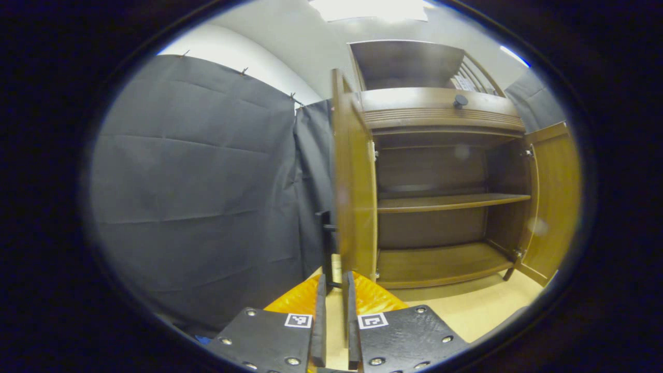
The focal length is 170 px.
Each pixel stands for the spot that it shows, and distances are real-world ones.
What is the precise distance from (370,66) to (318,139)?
466 millimetres

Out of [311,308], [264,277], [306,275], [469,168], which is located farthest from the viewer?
[306,275]

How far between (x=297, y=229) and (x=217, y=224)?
1.303 feet

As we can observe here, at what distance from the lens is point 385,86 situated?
452mm

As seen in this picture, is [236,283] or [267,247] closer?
[236,283]

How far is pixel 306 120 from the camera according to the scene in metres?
0.796

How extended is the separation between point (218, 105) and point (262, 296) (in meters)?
0.847

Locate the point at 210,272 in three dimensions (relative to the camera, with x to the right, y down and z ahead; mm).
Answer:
(-380, 300, 357)

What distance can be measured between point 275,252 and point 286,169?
42.0cm

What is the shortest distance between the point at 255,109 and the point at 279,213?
52.5 centimetres

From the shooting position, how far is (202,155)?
1.279 feet

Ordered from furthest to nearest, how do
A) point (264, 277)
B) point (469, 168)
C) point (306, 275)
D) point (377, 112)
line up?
1. point (306, 275)
2. point (264, 277)
3. point (469, 168)
4. point (377, 112)

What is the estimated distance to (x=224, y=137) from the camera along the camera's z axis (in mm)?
459

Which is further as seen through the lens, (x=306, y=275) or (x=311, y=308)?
(x=306, y=275)

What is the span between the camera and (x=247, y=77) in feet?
1.700

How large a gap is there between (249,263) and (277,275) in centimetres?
16.3

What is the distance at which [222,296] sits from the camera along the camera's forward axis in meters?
0.361

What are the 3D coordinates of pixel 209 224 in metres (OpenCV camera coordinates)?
(-0.370, 0.123, 0.399)

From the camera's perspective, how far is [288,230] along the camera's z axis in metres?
0.704

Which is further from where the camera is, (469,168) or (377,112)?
(469,168)

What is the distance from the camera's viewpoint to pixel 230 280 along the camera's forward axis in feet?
1.352

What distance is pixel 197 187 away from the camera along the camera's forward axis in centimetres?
37.6

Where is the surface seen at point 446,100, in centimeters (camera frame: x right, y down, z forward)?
(22.4, -19.5, 21.7)
